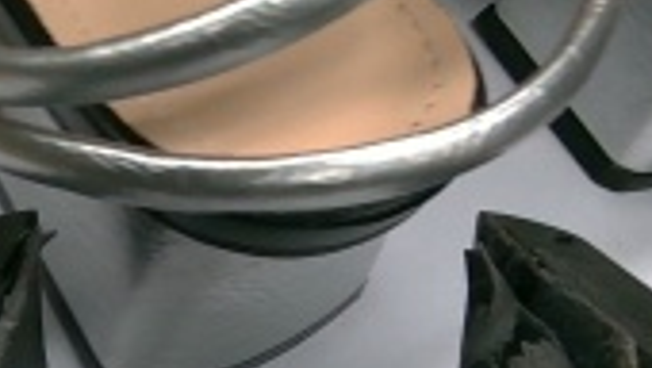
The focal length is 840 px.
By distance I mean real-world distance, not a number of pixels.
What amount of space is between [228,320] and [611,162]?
0.318 feet

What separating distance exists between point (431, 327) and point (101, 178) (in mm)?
88

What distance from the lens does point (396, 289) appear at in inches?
5.83

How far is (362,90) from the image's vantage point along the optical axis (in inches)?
3.84

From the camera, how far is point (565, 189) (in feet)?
0.573

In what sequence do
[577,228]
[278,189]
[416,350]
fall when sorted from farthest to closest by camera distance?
[577,228] → [416,350] → [278,189]

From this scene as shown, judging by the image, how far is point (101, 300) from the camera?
0.110 metres

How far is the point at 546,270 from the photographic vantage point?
3.47 inches

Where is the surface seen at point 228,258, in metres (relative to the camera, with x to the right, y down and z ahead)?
(-0.012, 0.009, 0.097)

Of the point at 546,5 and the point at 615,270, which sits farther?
the point at 546,5

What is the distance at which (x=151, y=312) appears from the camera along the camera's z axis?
105mm

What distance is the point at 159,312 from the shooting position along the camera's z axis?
105 mm

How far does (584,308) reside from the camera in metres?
0.080

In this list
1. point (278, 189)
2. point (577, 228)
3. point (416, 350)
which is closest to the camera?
point (278, 189)

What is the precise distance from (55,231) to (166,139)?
0.039m

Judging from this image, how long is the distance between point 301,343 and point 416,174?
0.066 metres

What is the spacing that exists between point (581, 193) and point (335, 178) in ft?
0.370

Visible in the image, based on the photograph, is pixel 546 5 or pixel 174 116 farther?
pixel 546 5

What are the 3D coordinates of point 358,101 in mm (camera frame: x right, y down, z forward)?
(3, -9, 96)

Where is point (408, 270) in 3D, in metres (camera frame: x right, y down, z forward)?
(0.014, 0.015, 0.151)

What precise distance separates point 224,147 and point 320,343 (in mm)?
60

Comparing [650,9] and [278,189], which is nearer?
[278,189]

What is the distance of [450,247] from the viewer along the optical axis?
15.7cm
